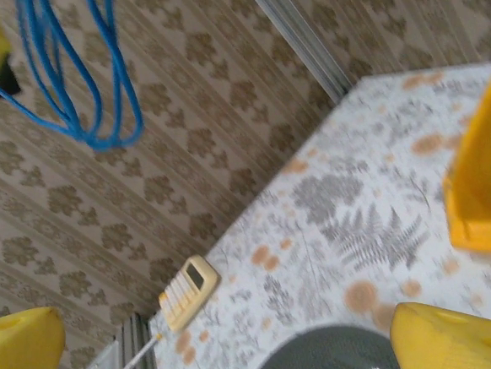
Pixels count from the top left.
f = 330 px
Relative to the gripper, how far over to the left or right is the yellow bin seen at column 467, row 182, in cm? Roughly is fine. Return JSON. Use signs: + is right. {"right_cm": 23}
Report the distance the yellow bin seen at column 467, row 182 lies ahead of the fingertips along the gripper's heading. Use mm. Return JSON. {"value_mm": 213}
